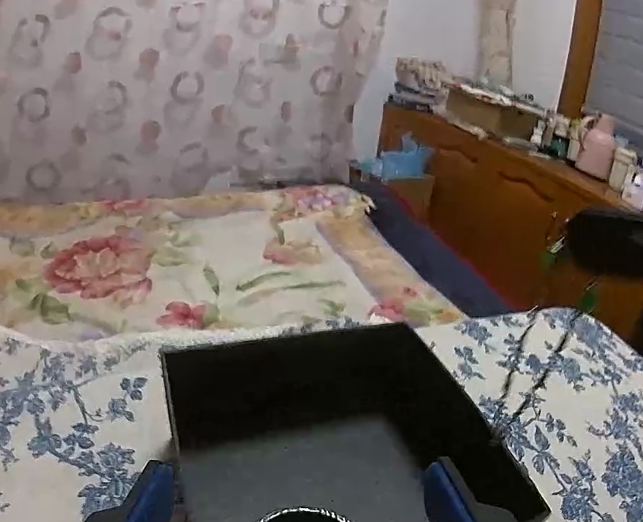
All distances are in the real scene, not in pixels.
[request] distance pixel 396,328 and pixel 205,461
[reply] 12 centimeters
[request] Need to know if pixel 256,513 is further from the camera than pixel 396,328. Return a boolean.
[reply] false
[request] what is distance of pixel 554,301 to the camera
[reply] 139 centimeters
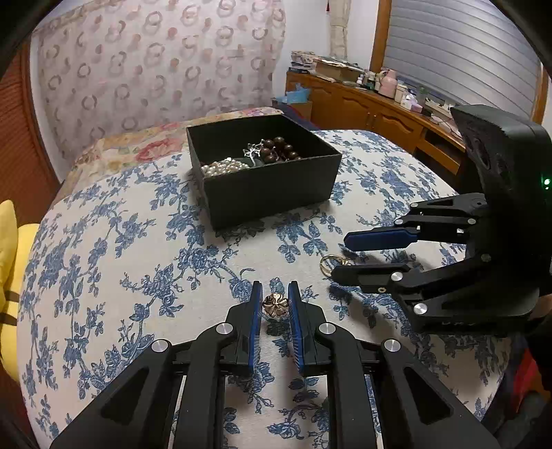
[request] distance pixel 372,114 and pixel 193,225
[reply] 153 centimeters
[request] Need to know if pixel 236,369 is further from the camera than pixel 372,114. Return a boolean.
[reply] false
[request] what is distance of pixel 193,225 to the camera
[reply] 19 centimeters
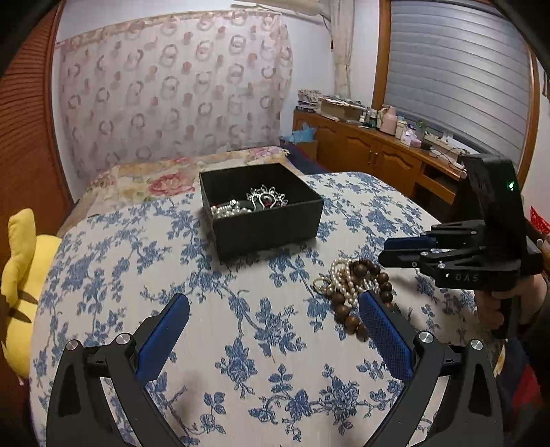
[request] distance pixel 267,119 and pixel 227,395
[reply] 226 centimeters
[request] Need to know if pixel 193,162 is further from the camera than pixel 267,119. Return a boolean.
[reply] false
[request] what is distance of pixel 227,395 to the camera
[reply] 12 centimeters
